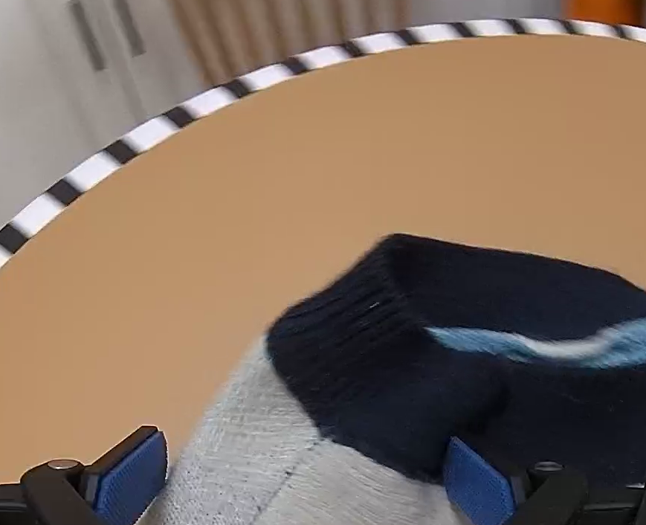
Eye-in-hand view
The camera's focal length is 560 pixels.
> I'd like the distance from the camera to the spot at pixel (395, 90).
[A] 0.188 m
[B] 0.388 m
B
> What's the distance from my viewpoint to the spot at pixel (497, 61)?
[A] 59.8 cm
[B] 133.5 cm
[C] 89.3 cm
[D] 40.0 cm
D
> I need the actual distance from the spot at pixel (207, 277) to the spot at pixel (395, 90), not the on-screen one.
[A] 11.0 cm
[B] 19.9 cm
B
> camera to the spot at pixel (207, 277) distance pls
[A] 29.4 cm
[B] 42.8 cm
A
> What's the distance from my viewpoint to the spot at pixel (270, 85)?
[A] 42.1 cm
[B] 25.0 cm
A
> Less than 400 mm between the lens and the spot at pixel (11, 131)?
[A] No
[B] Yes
A
